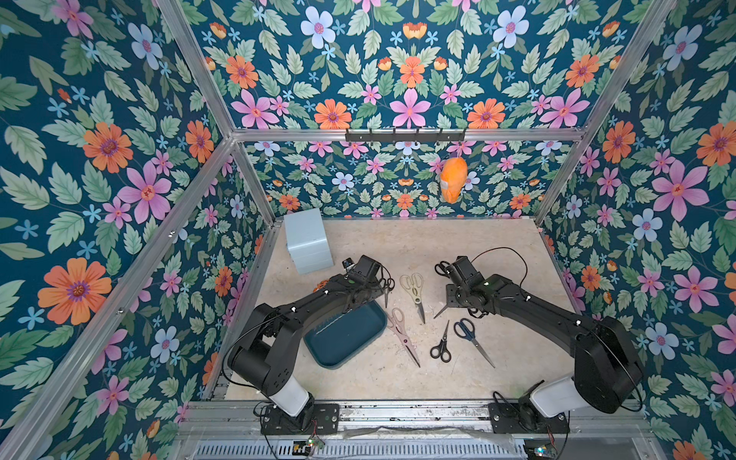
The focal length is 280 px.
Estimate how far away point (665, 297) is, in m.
0.706
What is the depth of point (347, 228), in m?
1.212
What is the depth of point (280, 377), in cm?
46.5
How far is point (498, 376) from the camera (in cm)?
83.1
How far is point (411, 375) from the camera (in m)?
0.827
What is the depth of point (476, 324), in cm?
92.2
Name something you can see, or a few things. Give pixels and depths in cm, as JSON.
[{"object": "blue handled scissors", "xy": [464, 328], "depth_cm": 90.8}]
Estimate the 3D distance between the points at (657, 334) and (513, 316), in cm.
47.4
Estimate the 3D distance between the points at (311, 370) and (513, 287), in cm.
62.1
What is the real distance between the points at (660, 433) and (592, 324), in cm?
55.3
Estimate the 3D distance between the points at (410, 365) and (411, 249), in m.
0.445
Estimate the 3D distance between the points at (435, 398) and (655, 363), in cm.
58.0
